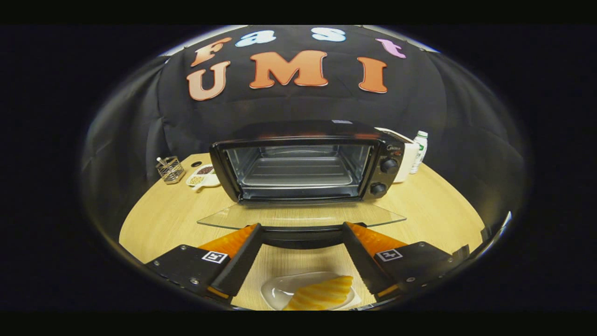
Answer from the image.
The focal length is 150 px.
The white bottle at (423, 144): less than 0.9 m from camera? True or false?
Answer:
True.
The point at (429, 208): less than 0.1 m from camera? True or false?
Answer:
False.
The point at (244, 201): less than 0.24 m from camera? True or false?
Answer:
False.
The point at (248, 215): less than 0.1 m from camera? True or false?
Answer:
False.
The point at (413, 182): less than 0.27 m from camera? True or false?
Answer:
False.
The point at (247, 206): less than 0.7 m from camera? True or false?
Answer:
True.
